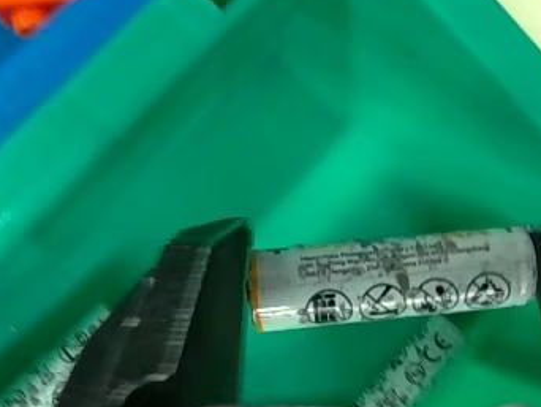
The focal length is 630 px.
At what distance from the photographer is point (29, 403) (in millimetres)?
156

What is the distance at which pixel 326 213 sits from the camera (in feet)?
0.570

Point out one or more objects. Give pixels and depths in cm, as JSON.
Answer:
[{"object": "silvery battery", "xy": [391, 277], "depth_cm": 10.9}]

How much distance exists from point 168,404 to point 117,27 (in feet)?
0.200

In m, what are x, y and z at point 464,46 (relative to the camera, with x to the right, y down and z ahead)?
(0.034, -0.027, 0.107)

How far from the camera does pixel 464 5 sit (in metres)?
0.105

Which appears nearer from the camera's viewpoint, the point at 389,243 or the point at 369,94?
the point at 389,243

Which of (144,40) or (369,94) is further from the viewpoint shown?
(369,94)

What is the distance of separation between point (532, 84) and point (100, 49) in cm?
7.2

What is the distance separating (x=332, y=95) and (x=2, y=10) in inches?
3.21

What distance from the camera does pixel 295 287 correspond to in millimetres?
112

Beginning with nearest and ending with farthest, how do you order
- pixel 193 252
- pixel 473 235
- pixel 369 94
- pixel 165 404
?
pixel 165 404 → pixel 193 252 → pixel 473 235 → pixel 369 94

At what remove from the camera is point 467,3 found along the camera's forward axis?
0.105 metres

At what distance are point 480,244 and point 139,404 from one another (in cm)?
6.8

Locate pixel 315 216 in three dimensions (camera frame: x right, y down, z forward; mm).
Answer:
(13, 4, 173)

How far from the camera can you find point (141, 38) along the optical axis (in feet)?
0.332

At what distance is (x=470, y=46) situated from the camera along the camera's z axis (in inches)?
4.17

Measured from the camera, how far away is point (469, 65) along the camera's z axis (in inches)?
4.32
